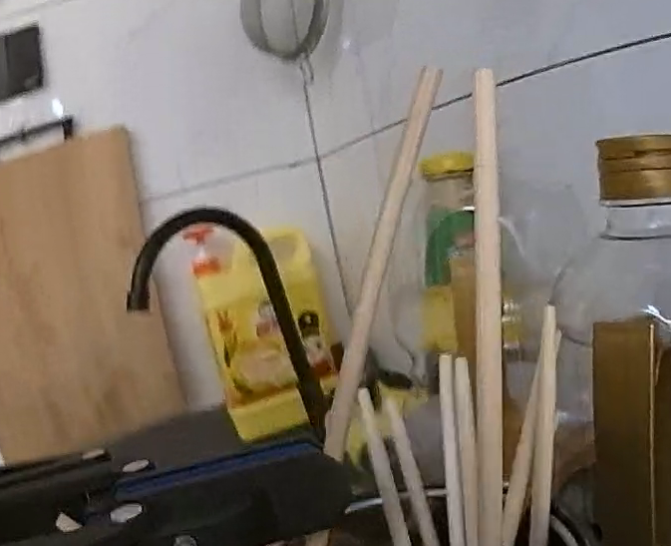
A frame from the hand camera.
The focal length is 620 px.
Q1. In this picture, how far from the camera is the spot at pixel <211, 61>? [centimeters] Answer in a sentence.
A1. The camera is separated from the spot at pixel <211, 61> by 75.7 cm.

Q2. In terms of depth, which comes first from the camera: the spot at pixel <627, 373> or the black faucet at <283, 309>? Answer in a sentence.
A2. In the comparison between the spot at pixel <627, 373> and the black faucet at <283, 309>, the closer to the camera is the spot at pixel <627, 373>.

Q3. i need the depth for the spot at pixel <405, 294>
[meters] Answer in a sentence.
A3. The spot at pixel <405, 294> lies at roughly 0.622 m from the camera.

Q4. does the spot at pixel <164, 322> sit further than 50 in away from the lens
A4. No.

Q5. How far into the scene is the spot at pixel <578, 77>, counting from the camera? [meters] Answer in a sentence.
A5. In camera coordinates, the spot at pixel <578, 77> has a depth of 0.326 m.

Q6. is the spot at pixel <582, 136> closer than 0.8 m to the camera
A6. Yes.

